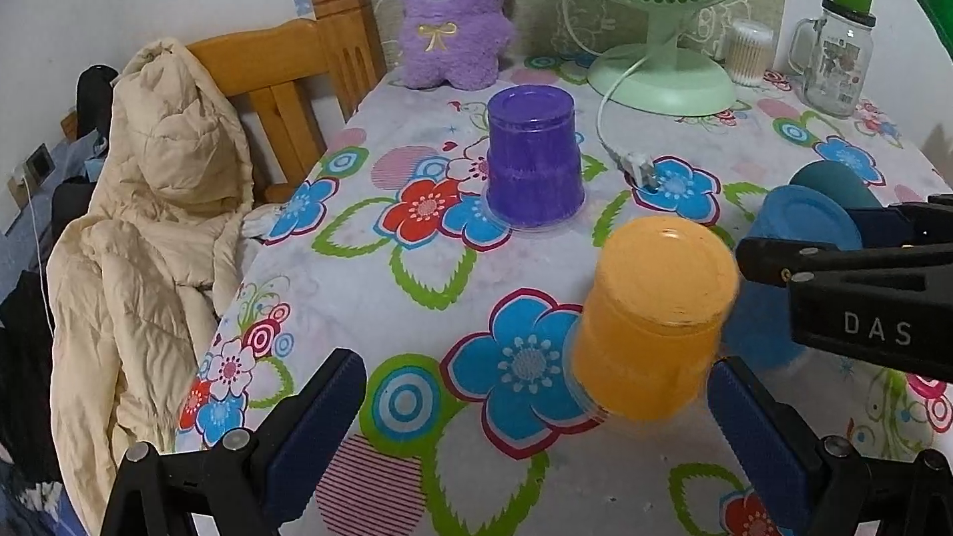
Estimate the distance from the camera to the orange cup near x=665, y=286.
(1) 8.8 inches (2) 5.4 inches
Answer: (2) 5.4 inches
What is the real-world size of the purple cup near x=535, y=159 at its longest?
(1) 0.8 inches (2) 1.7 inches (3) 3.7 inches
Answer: (3) 3.7 inches
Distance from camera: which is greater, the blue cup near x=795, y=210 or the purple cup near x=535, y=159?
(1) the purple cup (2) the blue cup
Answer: (1) the purple cup
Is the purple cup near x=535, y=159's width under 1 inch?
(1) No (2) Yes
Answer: (1) No
